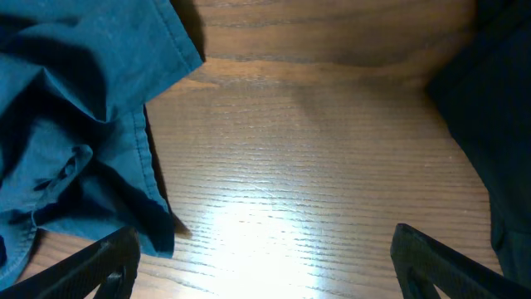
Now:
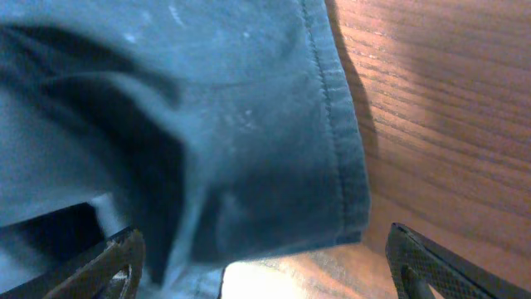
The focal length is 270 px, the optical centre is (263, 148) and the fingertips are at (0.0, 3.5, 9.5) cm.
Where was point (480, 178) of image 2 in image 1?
out of view
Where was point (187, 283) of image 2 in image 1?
[128, 126]
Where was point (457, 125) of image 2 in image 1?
out of view
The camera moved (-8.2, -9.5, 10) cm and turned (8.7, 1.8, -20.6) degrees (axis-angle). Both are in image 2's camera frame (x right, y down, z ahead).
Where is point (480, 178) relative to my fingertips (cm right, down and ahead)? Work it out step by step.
Match in image 1: out of view, so can't triangulate
Estimated depth: about 12.4 cm
Right of the camera = (x - centre x) * depth / focal length = (480 - 263) * 12.4 / 270 = 10.0 cm
Down from the camera = (y - centre y) * depth / focal length = (178 - 148) * 12.4 / 270 = 1.4 cm
Offset = (right, down, depth) - fingertips = (10.0, 1.4, 12.4) - (0.0, 3.5, 9.5) = (10.0, -2.1, 2.9) cm
Between the fingers? no
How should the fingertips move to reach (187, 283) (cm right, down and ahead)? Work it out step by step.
Match in image 1: (128, 126)
Lens distortion: small
With the camera's turn undone = (128, 126) rotated by (-8.7, -1.8, 20.6) degrees = (129, 118)
Parallax in y = 118 - 283 = -165 px
Pixels from centre = 118 - 148 = -30 px
Depth = (focal length * move down - pixels from centre * move ahead) / parallax = (270 * (-9.5) - (-30) * 10) / (-165) = (-2565 - (-300)) / (-165) = -2265 / (-165) = 13.7 cm
Right of the camera = (x - centre x) * depth / focal length = (187 - 263) * 13.7 / 270 = -3.9 cm
Down from the camera = (y - centre y) * depth / focal length = (283 - 148) * 13.7 / 270 = 6.8 cm
Offset = (right, down, depth) - fingertips = (-3.9, 6.8, 13.7) - (0.0, 3.5, 9.5) = (-3.9, 3.3, 4.2) cm
Between the fingers? no
